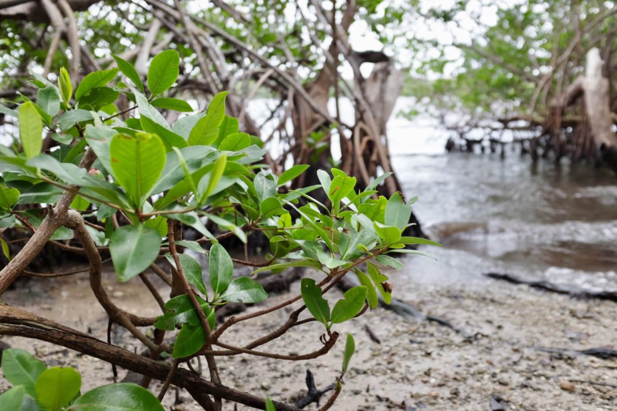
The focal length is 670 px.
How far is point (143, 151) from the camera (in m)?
0.714
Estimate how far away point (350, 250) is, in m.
0.881
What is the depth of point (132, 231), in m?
0.731
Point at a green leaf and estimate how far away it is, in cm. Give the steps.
Pixel: (137, 163)
Opposite edges: (136, 132), (138, 207)
Size in pixels = sqrt((138 - 136)**2 + (207 - 132)**2) = 75 px
Real size ~ 8.0 cm
Depth = focal length * real size / size in pixels = 670 * 8.0 / 75 = 71.5 cm
